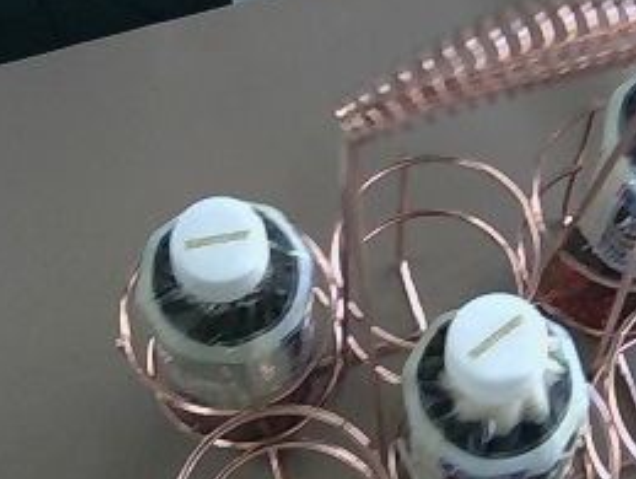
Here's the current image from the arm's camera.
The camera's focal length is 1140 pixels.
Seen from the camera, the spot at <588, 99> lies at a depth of 23.6 in.
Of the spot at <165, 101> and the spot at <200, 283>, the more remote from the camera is the spot at <165, 101>.
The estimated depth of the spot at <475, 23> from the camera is 24.3 in.
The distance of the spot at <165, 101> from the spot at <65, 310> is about 4.9 in.
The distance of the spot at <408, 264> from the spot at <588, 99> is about 5.2 in.
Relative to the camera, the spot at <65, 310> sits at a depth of 22.5 in.
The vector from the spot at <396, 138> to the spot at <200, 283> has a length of 8.8 in.
